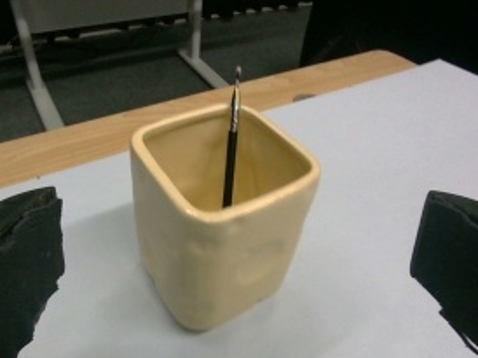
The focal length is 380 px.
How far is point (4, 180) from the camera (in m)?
0.363
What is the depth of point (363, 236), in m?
0.309
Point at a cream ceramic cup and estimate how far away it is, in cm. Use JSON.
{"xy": [217, 250], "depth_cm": 17.8}
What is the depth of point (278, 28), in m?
2.255
